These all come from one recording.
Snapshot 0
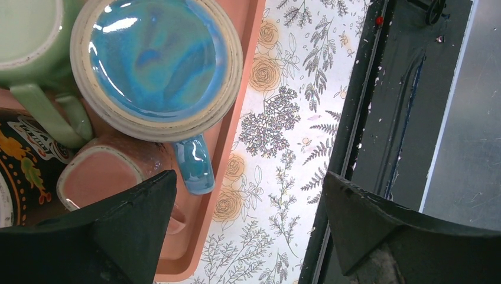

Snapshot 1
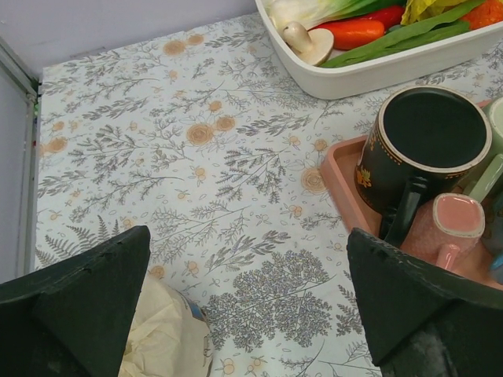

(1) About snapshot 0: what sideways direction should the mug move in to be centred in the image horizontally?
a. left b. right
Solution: b. right
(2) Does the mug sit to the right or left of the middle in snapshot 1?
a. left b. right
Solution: b. right
